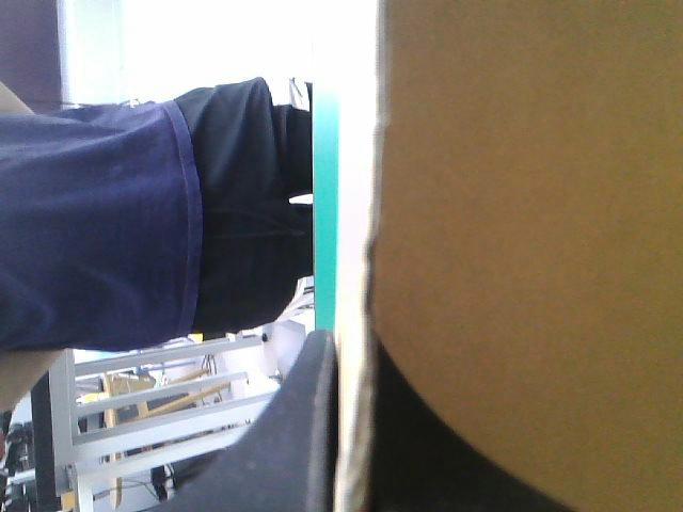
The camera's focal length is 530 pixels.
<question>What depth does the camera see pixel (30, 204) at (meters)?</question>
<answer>0.647</answer>
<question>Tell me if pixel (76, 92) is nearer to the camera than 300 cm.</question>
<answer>No</answer>
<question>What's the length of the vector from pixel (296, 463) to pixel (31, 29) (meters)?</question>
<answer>5.188</answer>
